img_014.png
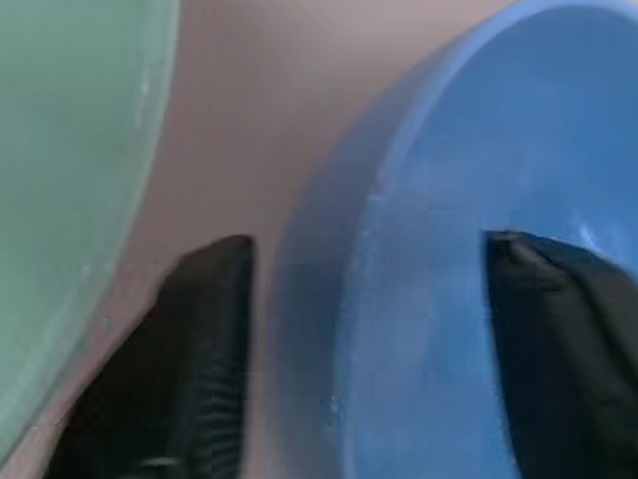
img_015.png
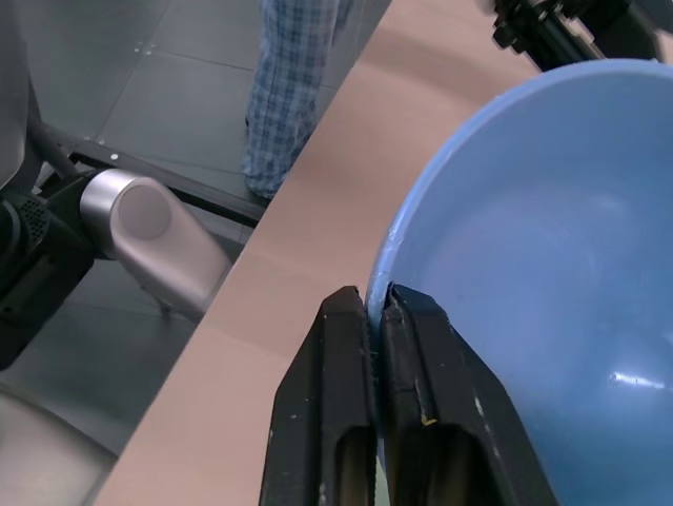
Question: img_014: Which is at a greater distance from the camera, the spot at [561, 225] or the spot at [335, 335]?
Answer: the spot at [561, 225]

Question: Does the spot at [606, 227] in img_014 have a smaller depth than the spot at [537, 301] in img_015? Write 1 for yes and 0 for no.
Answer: 0

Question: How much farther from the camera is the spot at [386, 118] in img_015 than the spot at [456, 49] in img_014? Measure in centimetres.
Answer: 24.8 cm

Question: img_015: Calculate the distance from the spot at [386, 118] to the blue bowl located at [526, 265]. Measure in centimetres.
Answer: 25.2 cm

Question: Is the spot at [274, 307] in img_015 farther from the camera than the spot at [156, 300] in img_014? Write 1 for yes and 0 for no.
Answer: 1

